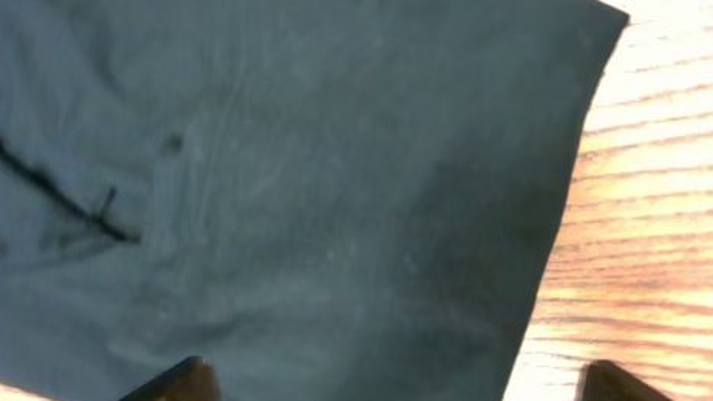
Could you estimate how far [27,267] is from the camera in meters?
0.30

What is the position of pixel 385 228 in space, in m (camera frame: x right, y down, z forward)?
(0.014, 0.013, 0.228)

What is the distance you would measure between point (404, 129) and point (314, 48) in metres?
0.05

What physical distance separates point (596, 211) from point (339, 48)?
12.9 centimetres

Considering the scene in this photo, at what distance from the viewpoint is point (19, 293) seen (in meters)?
0.30

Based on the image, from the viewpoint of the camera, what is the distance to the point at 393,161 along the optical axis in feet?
0.73

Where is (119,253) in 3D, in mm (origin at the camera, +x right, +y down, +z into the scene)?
(-126, 28, 278)

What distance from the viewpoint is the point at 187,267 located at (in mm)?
265

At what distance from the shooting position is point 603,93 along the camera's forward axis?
0.19 m

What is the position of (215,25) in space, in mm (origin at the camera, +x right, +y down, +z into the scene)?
(-65, -81, 239)

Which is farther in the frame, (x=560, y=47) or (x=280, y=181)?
(x=280, y=181)

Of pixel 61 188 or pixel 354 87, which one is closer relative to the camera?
pixel 354 87

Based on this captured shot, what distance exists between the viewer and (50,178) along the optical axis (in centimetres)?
28.4

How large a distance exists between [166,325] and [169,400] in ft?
0.70

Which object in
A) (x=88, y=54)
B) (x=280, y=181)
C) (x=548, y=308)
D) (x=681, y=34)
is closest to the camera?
(x=681, y=34)

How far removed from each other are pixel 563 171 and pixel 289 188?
12.3 cm

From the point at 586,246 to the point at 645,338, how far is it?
46 millimetres

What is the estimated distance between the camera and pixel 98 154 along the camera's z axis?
0.27m

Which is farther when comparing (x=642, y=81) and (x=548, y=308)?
(x=548, y=308)

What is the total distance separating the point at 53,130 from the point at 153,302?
0.347 feet

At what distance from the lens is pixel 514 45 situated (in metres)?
0.20

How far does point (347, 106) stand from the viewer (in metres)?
0.23

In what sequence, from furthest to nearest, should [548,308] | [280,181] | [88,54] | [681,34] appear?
[88,54]
[280,181]
[548,308]
[681,34]
